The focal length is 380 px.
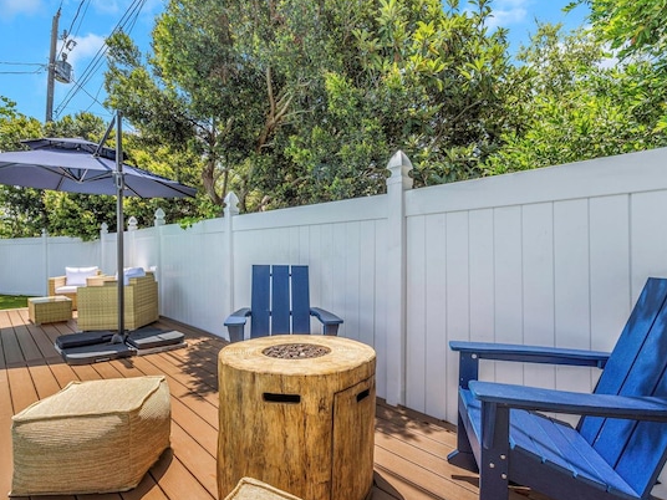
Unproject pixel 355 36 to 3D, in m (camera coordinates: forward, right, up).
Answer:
(3.64, 0.21, 2.03)

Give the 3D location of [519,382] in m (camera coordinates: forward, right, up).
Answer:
(2.01, 1.00, -0.71)

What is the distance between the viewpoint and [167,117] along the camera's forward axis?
550 centimetres

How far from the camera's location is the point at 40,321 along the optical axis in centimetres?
566

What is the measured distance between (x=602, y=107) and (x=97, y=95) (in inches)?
435

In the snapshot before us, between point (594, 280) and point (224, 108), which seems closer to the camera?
point (594, 280)

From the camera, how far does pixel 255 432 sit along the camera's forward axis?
141 cm

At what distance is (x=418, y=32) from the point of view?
3048 millimetres

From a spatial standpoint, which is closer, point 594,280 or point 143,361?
point 594,280

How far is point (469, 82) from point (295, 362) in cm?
292

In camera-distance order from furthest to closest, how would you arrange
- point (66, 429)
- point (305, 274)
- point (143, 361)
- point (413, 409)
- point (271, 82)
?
point (271, 82)
point (143, 361)
point (305, 274)
point (413, 409)
point (66, 429)

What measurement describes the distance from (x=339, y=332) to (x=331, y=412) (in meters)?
1.74

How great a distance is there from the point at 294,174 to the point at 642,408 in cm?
460

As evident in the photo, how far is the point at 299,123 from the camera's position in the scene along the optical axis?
13.8ft

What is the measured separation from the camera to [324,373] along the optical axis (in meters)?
1.39

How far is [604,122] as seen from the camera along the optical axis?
2495mm

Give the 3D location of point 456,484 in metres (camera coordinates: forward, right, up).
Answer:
(1.71, 0.56, -1.06)

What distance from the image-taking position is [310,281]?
3.43 metres

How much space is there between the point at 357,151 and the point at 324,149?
435 millimetres

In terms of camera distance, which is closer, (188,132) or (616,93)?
(616,93)

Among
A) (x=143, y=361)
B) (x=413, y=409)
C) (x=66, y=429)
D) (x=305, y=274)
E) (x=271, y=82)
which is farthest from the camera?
(x=271, y=82)

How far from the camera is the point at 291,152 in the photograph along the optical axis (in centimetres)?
388

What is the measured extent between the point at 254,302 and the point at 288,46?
2.55 meters
